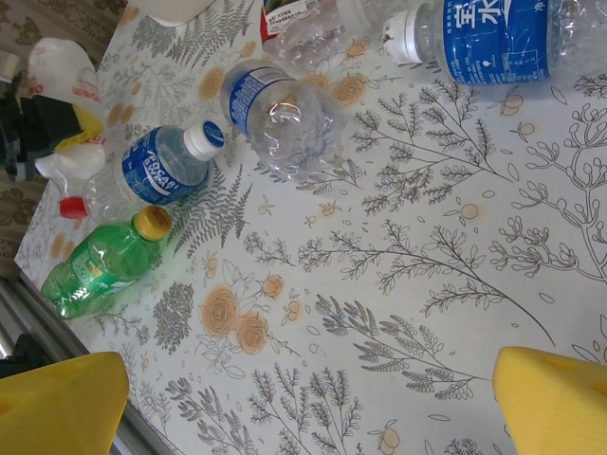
Should the camera swing left or right to carry the green bottle at (119,251) away from the centre of the view? Answer in JSON.
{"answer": "right"}
Viewing the camera frame through a mirror by mistake, on which side of the gripper would the blue-labelled bottle at (163,168) seem to be, right or left? Answer in JSON.
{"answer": "right"}
A horizontal line sweeps down the photo from the top edge. Which of the green bottle at (119,251) or the blue-labelled bottle at (163,168) does it touch first? Answer in JSON.
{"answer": "the blue-labelled bottle"}
Nudging the blue-labelled bottle at (163,168) sideways with fingers on its right side in the camera's view: away from the gripper or toward the gripper? Answer in JSON.
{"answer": "away from the gripper"}
